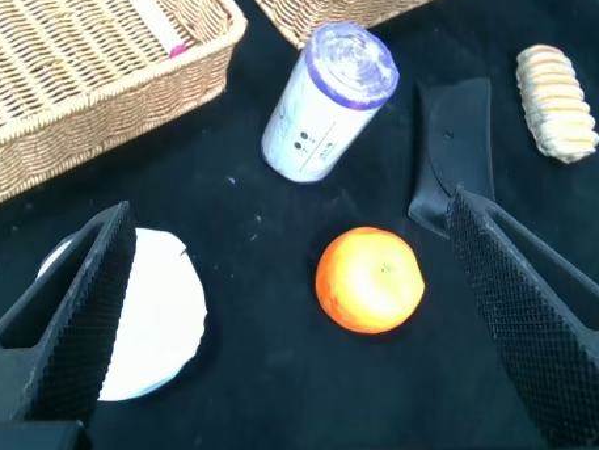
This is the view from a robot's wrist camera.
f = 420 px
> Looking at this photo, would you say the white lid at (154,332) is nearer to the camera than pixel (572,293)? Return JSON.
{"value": false}
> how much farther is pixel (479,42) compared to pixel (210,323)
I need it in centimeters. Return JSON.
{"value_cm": 24.2}
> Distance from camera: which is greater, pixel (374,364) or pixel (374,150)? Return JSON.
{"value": "pixel (374,150)"}
